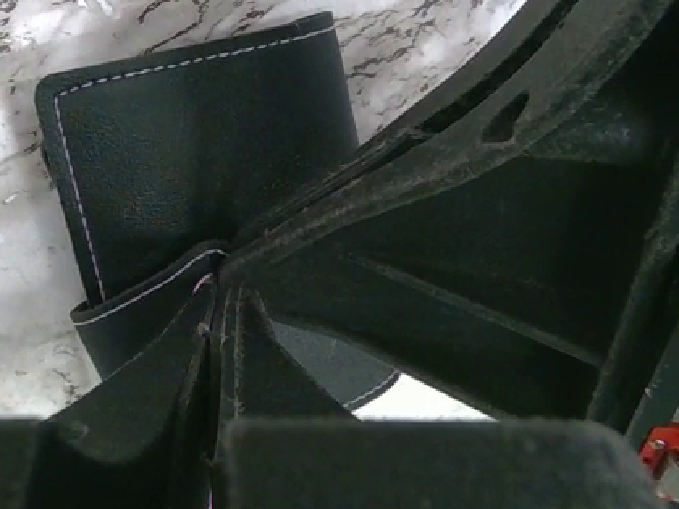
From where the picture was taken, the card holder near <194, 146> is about 15.1 cm away.
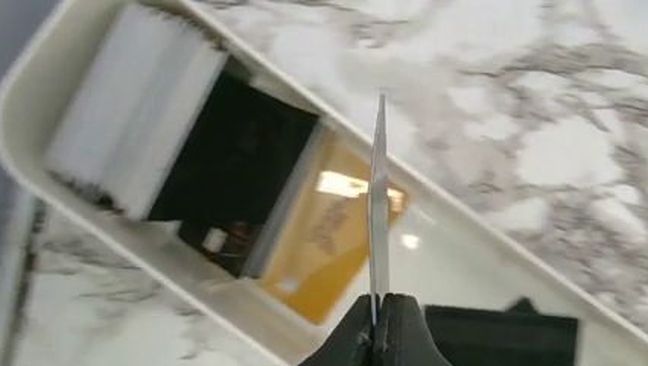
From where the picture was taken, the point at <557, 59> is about 34.8 cm away.
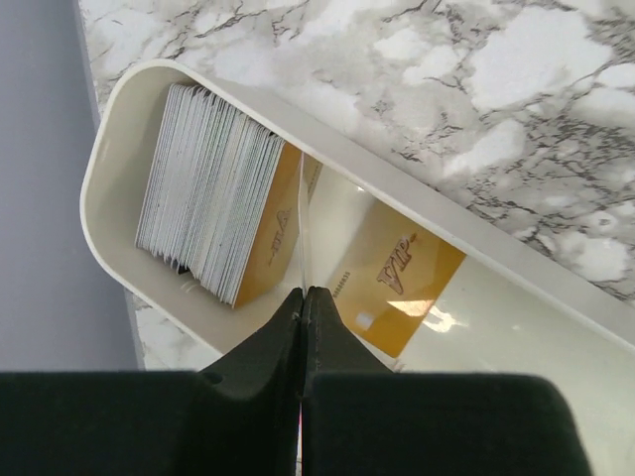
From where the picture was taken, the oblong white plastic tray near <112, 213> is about 21.5 cm away.
